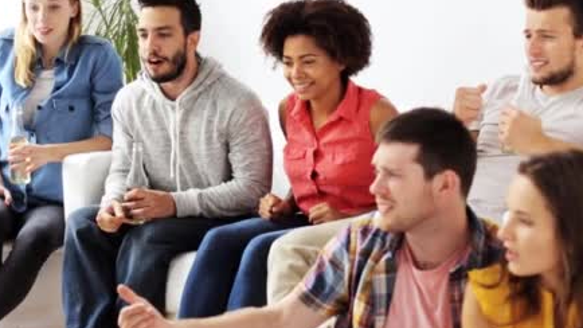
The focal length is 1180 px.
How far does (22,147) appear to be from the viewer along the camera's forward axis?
3.50 metres

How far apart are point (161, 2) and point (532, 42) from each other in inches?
43.1

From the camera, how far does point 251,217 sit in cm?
331

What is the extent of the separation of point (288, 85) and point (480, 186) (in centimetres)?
170

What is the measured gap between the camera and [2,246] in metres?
3.49

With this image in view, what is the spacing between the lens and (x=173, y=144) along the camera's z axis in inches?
131

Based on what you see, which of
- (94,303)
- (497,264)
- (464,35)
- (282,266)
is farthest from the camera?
(464,35)

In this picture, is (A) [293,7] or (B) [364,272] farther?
(A) [293,7]

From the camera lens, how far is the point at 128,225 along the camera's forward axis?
331cm

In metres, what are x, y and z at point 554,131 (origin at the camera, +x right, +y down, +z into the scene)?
(0.61, -0.08, 2.75)

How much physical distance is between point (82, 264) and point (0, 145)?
65 centimetres

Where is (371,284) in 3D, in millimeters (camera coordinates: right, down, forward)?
(139, 209, 2056)

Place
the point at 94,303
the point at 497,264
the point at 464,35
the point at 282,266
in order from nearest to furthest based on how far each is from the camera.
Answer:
1. the point at 497,264
2. the point at 282,266
3. the point at 94,303
4. the point at 464,35

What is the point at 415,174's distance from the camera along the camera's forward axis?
2055 mm

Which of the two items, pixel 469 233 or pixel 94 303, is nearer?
pixel 469 233

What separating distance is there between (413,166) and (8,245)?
6.02ft

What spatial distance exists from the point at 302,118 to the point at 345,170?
0.66ft

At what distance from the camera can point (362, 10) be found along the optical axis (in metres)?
4.16

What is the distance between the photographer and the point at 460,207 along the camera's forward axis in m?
2.07

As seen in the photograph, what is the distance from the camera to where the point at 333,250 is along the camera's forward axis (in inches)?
82.8

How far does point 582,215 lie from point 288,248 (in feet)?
3.29

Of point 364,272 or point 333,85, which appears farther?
point 333,85

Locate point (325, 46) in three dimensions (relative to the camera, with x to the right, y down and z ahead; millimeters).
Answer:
(89, -305, 3068)
